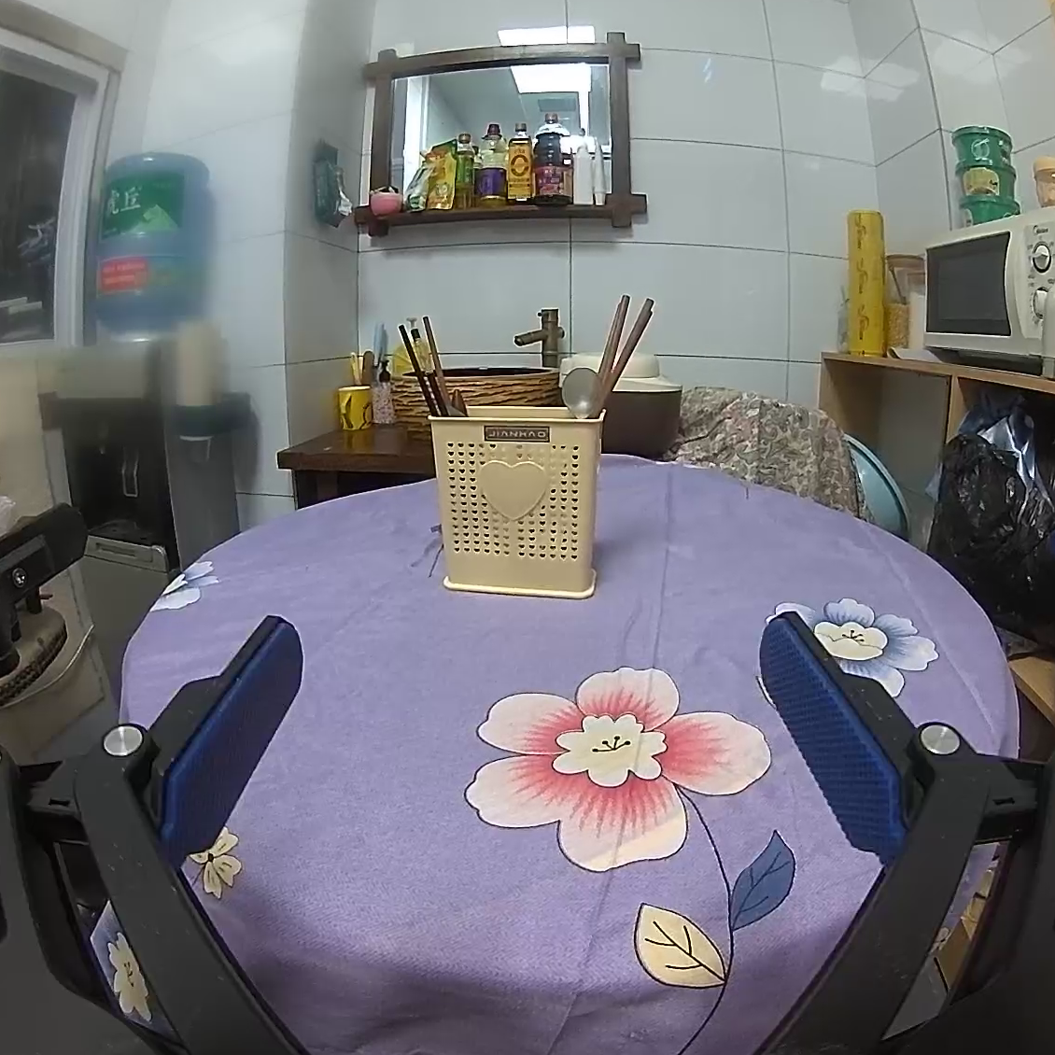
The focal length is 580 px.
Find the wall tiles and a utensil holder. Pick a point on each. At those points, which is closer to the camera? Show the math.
Wall tiles: at (717, 87), depth ≈ 128.5 cm
Utensil holder: at (518, 507), depth ≈ 46.8 cm
Comparison: 46.8 < 128.5
Answer: utensil holder
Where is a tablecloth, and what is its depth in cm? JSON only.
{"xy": [381, 647], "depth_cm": 39.5}
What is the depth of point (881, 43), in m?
1.05
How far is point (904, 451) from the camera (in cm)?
124.3
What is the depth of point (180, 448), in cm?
99.6
